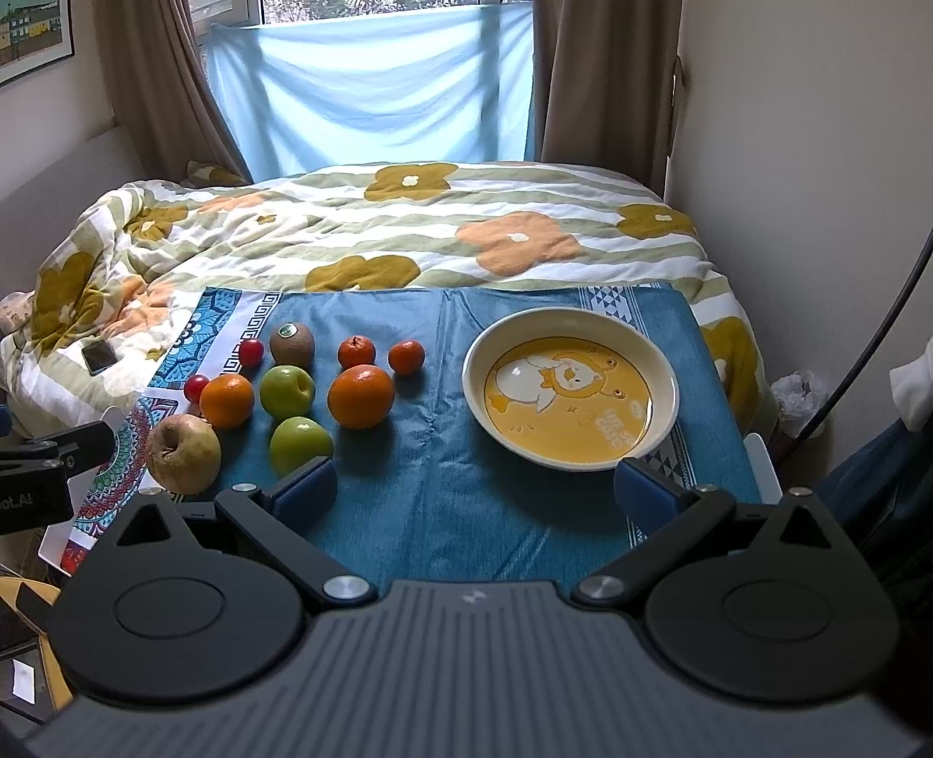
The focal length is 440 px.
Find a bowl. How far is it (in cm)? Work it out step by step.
Location: (546, 372)
Opposite edges: (463, 368), (678, 411)
Span in the image = sqrt((678 - 463)^2 + (411 - 368)^2) = 219 px
Real span: about 19.9 cm
Distance = focal length * real span / span in the image = 440 * 19.9 / 219 = 40.0 cm
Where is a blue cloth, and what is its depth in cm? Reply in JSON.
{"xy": [438, 83], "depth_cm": 142.3}
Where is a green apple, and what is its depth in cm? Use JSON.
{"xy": [286, 388], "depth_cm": 37.1}
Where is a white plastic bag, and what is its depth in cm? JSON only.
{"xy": [802, 393], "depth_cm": 74.0}
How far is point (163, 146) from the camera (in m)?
1.35
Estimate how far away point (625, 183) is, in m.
1.31
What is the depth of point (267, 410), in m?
0.37
